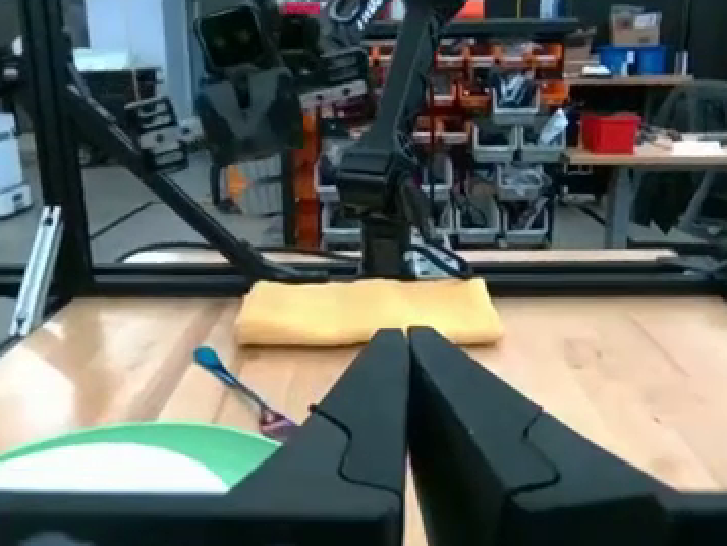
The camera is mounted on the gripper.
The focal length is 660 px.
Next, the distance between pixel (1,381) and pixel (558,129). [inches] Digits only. 78.1
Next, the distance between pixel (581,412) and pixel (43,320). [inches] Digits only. 20.9
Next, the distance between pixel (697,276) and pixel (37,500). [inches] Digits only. 31.5
